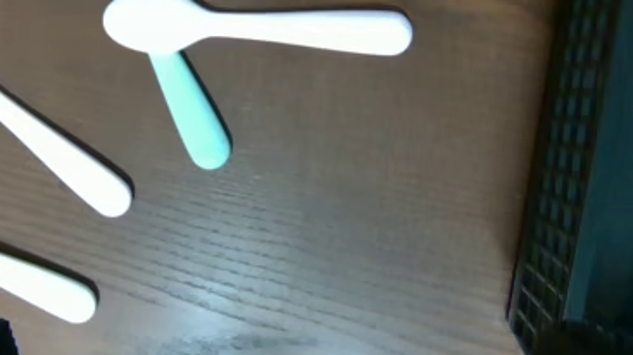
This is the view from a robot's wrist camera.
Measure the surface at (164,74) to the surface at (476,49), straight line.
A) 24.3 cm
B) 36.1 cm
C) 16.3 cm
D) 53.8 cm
C) 16.3 cm

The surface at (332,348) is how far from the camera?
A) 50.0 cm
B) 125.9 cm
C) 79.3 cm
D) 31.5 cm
D) 31.5 cm

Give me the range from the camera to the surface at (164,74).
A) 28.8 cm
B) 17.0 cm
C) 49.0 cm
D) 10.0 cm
A) 28.8 cm

